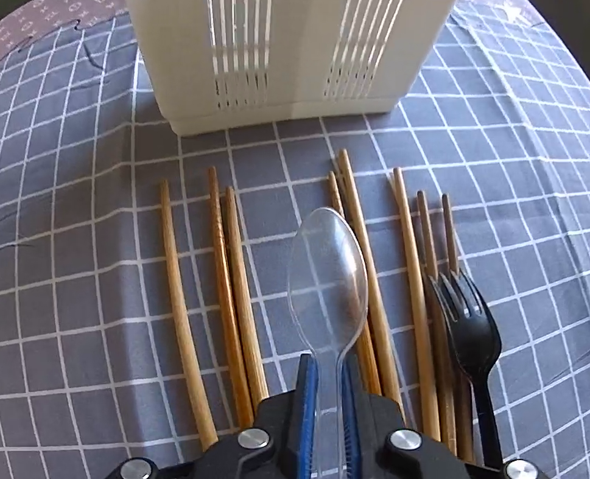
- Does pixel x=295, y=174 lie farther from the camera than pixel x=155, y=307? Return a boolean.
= True
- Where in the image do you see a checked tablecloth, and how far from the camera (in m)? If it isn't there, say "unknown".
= x=25, y=242, 0.169 m
